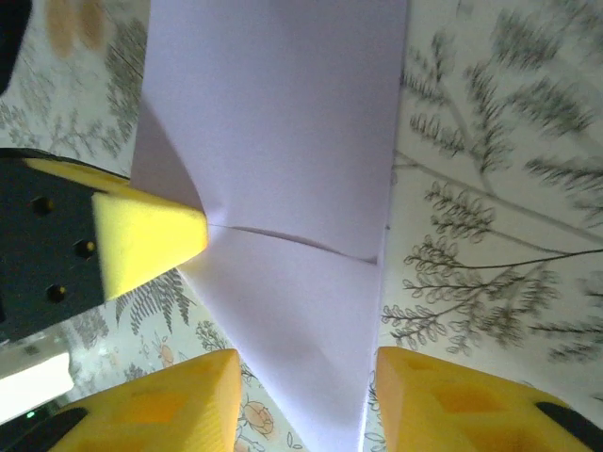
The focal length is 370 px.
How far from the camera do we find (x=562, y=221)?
85 millimetres

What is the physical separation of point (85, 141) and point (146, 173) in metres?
0.109

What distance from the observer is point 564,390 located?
9.1cm

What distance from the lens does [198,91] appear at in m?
0.141

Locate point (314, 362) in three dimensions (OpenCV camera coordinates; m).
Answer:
(0.004, 0.051, 0.138)

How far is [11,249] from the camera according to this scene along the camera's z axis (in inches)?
4.37

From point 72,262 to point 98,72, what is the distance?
0.138m

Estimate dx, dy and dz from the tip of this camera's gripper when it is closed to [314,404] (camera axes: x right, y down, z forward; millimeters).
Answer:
(3, 34, 49)

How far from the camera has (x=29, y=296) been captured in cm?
11.4

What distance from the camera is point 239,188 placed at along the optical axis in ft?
0.455

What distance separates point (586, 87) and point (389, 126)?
0.046 metres

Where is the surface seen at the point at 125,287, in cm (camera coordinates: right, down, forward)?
(-5.8, 2.0, 11.9)

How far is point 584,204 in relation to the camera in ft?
0.267

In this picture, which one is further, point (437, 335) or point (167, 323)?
point (167, 323)

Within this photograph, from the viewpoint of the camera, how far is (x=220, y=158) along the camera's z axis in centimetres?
14.1

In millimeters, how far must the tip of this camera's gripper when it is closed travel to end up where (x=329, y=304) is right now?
38

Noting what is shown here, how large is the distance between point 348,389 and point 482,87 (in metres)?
0.106

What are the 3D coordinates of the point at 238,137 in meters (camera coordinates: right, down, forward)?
(-0.024, -0.033, 0.136)

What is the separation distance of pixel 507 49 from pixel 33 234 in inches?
5.51

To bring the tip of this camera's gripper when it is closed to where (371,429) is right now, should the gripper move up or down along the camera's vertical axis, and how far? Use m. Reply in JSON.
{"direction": "down", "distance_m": 0.037}

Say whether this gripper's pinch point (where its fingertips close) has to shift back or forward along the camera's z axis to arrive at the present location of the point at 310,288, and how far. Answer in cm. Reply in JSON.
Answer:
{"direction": "forward", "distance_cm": 3.9}

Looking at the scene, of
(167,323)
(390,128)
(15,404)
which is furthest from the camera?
(15,404)

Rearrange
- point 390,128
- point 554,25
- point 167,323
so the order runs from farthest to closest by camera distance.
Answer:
1. point 167,323
2. point 390,128
3. point 554,25

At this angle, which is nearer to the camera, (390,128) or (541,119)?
(541,119)

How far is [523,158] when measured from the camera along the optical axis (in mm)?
87

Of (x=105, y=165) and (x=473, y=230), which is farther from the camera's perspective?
(x=105, y=165)
